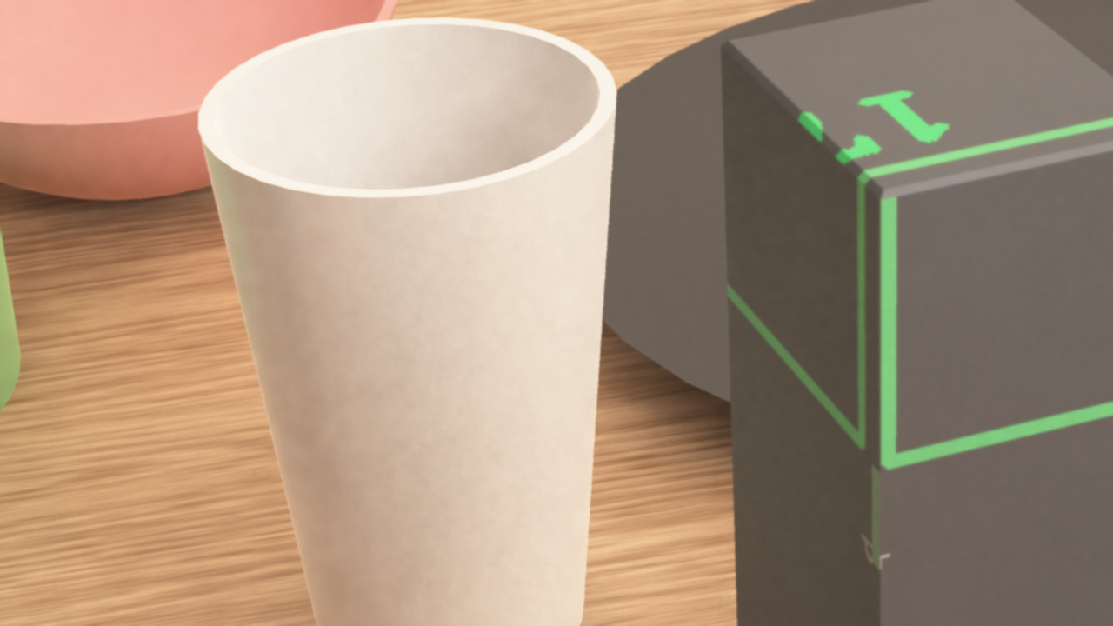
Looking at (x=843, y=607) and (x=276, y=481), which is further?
(x=276, y=481)

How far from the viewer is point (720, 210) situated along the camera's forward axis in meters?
0.739

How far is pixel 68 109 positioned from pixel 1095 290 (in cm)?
50.7

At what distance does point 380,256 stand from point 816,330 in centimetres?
16.8

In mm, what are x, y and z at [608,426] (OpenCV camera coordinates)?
(12, 25, 670)

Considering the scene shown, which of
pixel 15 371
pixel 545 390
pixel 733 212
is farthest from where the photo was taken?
pixel 15 371

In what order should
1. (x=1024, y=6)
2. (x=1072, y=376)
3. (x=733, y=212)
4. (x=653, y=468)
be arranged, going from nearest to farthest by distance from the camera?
(x=1072, y=376), (x=733, y=212), (x=653, y=468), (x=1024, y=6)

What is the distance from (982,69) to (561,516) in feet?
0.730

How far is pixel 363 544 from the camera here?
22.36 inches

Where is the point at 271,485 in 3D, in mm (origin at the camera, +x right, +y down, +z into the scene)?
(-62, 38, 655)

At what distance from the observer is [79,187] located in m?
0.752

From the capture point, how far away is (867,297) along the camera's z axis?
353mm

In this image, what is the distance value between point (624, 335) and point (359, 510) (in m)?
0.121

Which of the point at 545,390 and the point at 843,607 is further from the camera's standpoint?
the point at 545,390

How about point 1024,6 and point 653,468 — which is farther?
point 1024,6

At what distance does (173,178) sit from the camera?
0.752 metres

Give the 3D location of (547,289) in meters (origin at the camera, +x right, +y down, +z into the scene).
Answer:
(-0.002, -0.004, 0.543)

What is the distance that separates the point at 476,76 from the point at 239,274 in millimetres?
67

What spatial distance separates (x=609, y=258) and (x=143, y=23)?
20.6cm

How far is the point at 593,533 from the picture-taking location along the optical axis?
632 millimetres

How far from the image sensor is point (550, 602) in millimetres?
585

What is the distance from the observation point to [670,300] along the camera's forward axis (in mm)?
690

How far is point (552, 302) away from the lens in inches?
21.47
